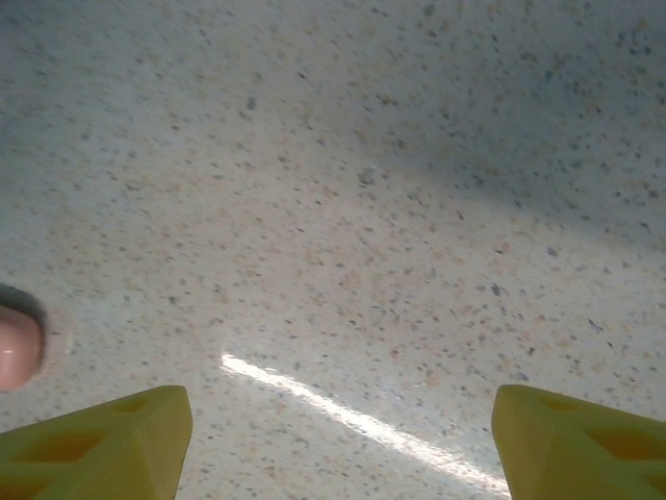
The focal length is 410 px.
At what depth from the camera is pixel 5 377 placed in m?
0.220

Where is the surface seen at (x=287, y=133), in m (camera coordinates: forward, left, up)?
(0.184, 0.021, 0.054)

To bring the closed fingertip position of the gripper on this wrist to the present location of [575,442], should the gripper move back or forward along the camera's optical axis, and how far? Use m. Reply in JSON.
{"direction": "back", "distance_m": 0.029}

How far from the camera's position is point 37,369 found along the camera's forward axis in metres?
0.235

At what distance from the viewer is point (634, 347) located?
15.9cm

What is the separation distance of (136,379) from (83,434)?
16.5 cm

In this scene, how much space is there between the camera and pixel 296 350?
0.194 metres

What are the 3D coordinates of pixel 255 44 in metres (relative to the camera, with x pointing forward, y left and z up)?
(0.184, 0.036, 0.095)

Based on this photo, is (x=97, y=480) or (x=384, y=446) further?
(x=384, y=446)

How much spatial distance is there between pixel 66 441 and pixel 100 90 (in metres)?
0.192

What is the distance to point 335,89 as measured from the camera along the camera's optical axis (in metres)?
0.177

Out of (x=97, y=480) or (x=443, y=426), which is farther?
(x=443, y=426)

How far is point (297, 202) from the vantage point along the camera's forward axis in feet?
0.612

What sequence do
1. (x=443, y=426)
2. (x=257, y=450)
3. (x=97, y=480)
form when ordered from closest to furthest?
1. (x=97, y=480)
2. (x=443, y=426)
3. (x=257, y=450)

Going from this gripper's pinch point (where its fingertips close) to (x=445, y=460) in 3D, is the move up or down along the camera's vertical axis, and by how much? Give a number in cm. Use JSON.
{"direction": "down", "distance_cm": 5.9}

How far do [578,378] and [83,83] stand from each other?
27.1cm

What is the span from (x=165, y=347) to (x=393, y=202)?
0.139 m

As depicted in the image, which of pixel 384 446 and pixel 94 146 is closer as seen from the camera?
pixel 384 446

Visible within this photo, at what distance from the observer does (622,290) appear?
15.8 centimetres

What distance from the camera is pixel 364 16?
171mm

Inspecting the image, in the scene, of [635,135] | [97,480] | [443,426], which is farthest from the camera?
[443,426]

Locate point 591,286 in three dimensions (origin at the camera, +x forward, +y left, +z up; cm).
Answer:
(16.1, -10.2, -1.3)

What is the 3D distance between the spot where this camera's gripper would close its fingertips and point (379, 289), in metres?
0.092

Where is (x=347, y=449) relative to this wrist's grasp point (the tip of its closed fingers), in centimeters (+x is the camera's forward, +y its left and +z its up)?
(10.0, -0.5, -5.8)

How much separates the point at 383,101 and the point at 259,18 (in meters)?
0.069

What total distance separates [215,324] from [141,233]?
2.40 inches

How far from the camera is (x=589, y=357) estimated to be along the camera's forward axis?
0.164m
